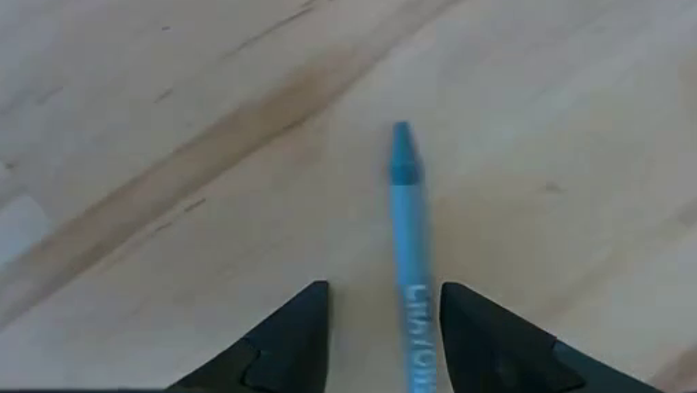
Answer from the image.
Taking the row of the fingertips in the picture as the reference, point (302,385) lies below it.
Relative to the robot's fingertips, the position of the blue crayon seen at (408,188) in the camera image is higher.
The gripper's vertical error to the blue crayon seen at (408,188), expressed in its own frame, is 1 in up.
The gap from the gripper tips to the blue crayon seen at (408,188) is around 1 in.
